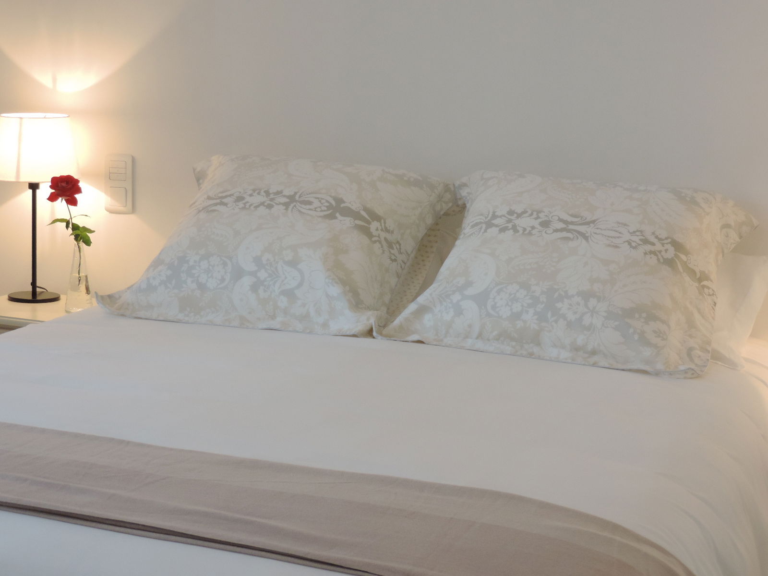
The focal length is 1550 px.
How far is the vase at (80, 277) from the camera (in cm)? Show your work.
Opposite edges: (82, 243), (73, 312)
Physical span ≈ 18.1 cm
Span in pixels = √((82 - 73)² + (312 - 243)²) = 70 px
Depth = focal length · physical span / span in pixels = 1550 · 18.1 / 70 = 400.8 cm
